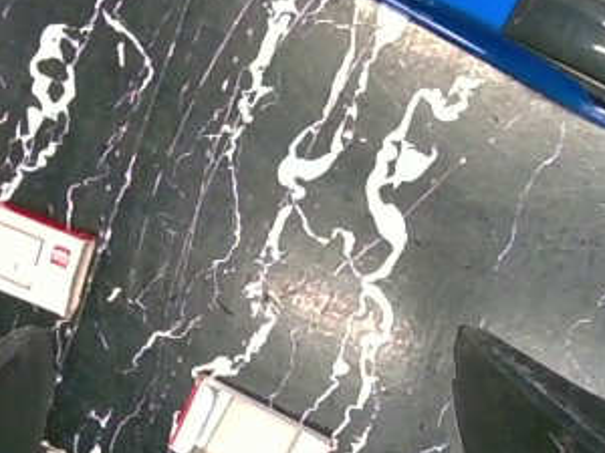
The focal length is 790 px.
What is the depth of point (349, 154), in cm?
35.2
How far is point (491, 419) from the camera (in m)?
0.125
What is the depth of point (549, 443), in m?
0.101
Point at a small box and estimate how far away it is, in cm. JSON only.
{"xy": [25, 254], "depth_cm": 38.1}
